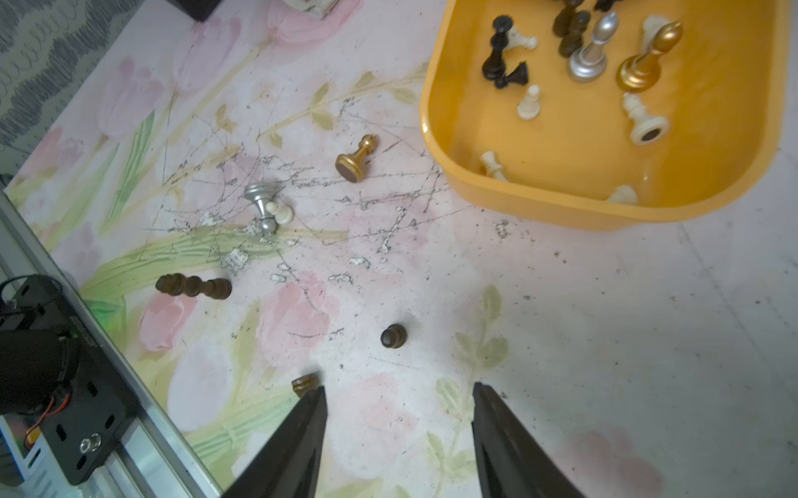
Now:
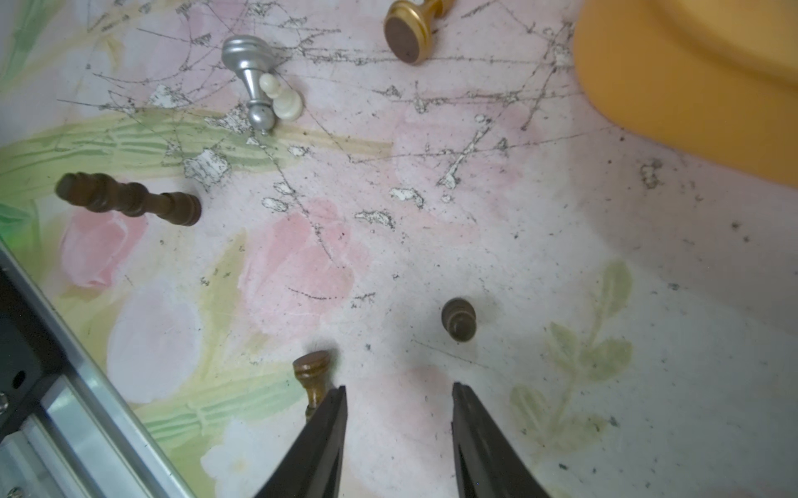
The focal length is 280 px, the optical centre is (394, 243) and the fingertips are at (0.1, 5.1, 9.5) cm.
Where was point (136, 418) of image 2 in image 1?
[187, 443]
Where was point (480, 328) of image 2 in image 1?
[411, 342]
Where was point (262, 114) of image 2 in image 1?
[268, 224]
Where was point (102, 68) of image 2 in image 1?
[170, 206]
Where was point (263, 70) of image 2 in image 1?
[269, 198]
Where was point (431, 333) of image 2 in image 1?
[381, 350]
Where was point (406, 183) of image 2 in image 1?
[358, 253]
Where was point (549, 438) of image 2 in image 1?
[463, 414]
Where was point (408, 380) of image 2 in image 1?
[369, 386]
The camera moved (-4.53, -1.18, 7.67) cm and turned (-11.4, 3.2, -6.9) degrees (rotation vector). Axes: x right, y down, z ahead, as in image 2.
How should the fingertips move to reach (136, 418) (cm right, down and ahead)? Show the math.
Match in image 1: (187, 443)
Lens distortion: small, but non-square pixels can throw off triangulation
Depth by eye ≈ 15.8 cm
Right of the camera ≈ -14.6 cm
Down from the camera ≈ 9.3 cm
From the fingertips = (right, down, depth) - fingertips = (-14.6, 9.3, 15.8) - (0.1, 5.1, 9.5) = (-14.7, 4.2, 6.3) cm
If I closed now, would that point be between the fingertips? no
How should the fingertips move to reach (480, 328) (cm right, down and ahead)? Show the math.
Match in image 1: (411, 342)
Lens distortion: small
Without the rotation = (411, 342) rotated by (11.4, -3.2, 6.9) degrees = (387, 283)
Parallax in x = 387 - 480 = -93 px
Pixels from centre = 387 - 394 = -7 px
Depth = (focal length · move right - pixels from centre · move ahead) / parallax = (280 · (-4.53) - (-7) · 7.67) / (-93) = (-1268.4 - (-53.69)) / (-93) = -1214.71 / (-93) = 13.1 cm
Right of the camera ≈ 4.0 cm
Down from the camera ≈ 3.7 cm
From the fingertips = (right, down, depth) - fingertips = (4.0, 3.7, 13.1) - (0.1, 5.1, 9.5) = (3.9, -1.4, 3.6) cm
If I closed now, would that point be between the fingertips? no
